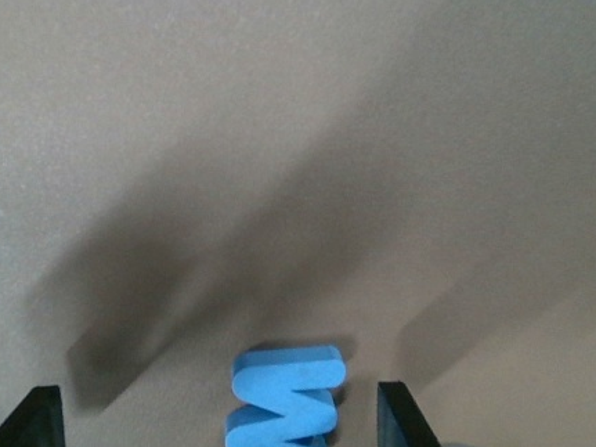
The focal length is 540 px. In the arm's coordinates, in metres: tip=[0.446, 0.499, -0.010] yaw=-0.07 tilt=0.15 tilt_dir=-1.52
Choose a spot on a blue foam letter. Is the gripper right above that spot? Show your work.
Blue foam letter: at (285, 384)
Going straight down, the gripper lands at: (220, 390)
Error right in the image ≈ 0.018 m
Error up in the image ≈ 0.010 m
Image right, in the arm's axes = (cos(yaw), sin(yaw)) = (cos(-0.07), sin(-0.07)) = (0.998, -0.070)
Image up, in the arm's axes = (-sin(yaw), cos(yaw)) = (0.070, 0.998)
Move = error right × image right + error up × image up = 0.018 × (0.998, -0.070) + 0.010 × (0.070, 0.998) = (0.019, 0.009) m
New position = tip + move = (0.446, 0.499) + (0.019, 0.009) = (0.465, 0.508) m
Distance to move = √(0.019² + 0.009²) = 0.021 m
Lined up (within 0.02 m)? 0.021 ≥ 0.02, so no
